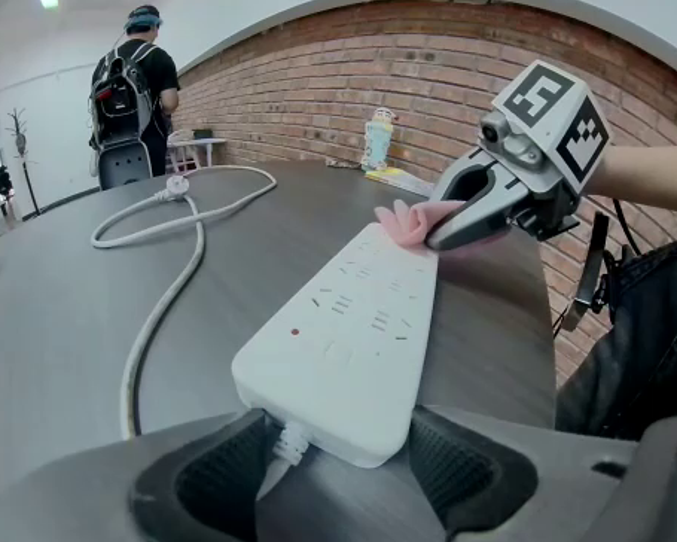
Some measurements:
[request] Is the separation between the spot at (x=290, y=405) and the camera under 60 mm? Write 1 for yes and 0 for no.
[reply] 0
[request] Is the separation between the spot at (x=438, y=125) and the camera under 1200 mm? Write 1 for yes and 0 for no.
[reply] 1
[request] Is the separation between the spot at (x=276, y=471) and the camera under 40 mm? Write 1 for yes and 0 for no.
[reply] 0
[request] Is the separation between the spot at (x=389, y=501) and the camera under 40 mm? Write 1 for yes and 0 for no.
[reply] 0
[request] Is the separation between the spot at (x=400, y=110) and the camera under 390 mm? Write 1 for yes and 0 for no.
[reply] 0
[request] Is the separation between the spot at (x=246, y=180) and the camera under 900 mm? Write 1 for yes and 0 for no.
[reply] 1
